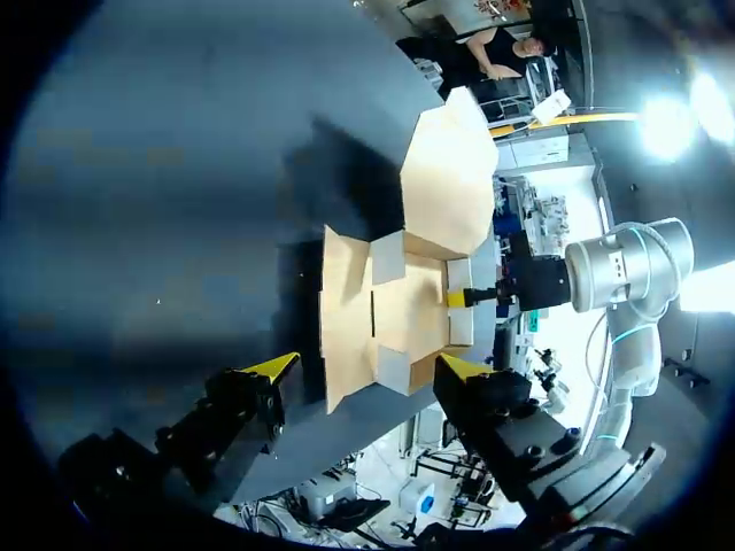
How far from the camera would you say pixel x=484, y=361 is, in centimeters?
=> Approx. 58.7 cm
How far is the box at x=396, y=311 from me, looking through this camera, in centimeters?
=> Approx. 25.6 cm
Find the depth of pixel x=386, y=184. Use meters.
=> Approx. 0.264 m
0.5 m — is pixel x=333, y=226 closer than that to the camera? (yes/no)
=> Yes
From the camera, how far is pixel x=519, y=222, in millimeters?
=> Approx. 3836 mm
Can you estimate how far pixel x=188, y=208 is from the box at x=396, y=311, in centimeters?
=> Approx. 21.5 cm
